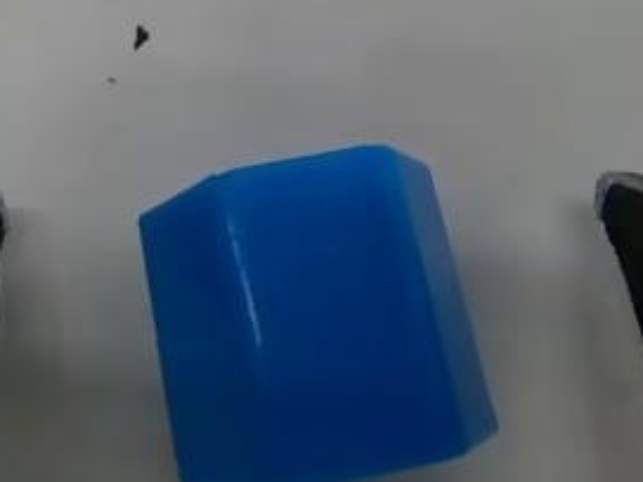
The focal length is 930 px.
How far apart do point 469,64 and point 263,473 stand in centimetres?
5.8

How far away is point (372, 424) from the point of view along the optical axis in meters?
0.08

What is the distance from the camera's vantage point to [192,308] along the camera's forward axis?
85mm

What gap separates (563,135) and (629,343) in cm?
2.5

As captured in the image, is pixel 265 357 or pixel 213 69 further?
pixel 213 69

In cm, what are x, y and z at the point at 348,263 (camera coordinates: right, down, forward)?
(0.2, 0.2, 8.3)

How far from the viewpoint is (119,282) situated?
0.10 m

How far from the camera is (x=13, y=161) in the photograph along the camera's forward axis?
10.3 centimetres

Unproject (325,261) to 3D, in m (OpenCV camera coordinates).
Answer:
(0.000, 0.002, 0.082)

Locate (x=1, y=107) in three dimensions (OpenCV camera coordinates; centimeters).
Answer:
(-3.7, -1.5, 10.4)

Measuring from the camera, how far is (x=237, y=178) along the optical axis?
0.08 metres

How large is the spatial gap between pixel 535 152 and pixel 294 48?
0.03 m

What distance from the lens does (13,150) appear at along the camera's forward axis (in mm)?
103

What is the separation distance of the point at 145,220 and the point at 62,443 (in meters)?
0.03

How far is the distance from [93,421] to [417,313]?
37 millimetres

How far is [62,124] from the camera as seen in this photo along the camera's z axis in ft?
0.34

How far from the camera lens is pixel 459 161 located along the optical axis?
0.362 ft

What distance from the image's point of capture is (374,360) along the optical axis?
0.08 m
